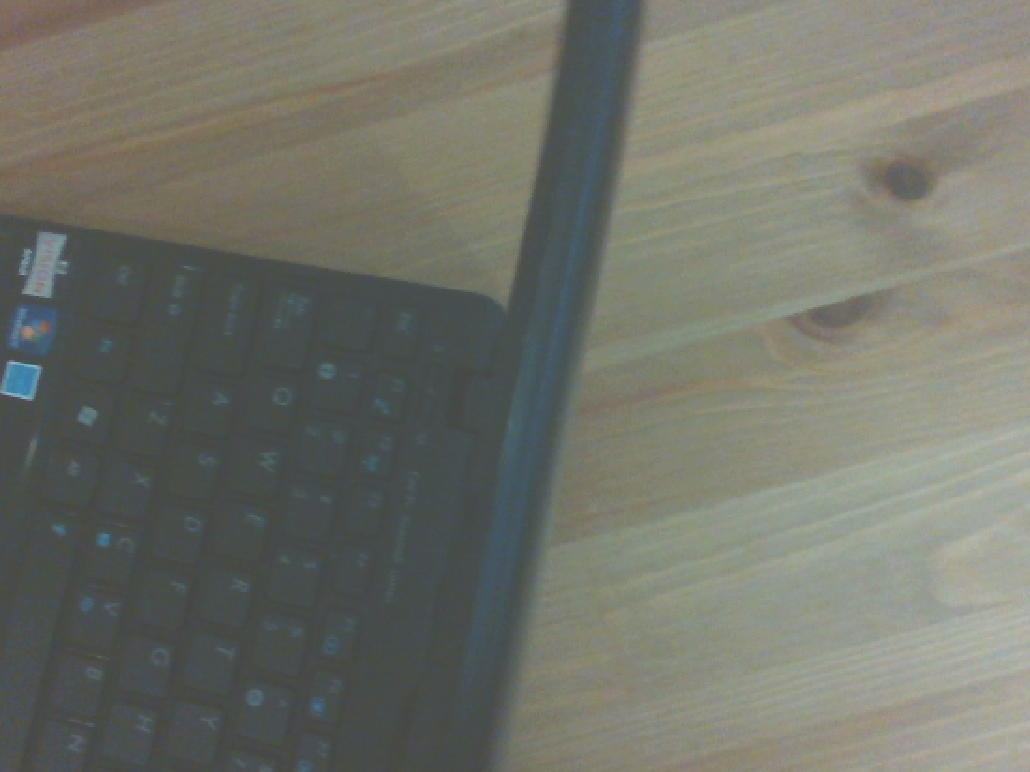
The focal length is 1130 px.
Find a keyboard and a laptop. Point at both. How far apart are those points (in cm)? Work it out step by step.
Keyboard: pixel (240, 531), depth ≈ 32.0 cm
Laptop: pixel (208, 504), depth ≈ 32.2 cm
Offset in the image plane ≈ 1.2 cm
Depth offset = 32.2 - 32.0 = 0.2 cm
Distance = √(offset in the image plane² + depth offset²) = √(1.2² + 0.2²) = 1.2 cm
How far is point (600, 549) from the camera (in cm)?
32.8
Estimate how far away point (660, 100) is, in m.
0.351
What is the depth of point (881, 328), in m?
0.333
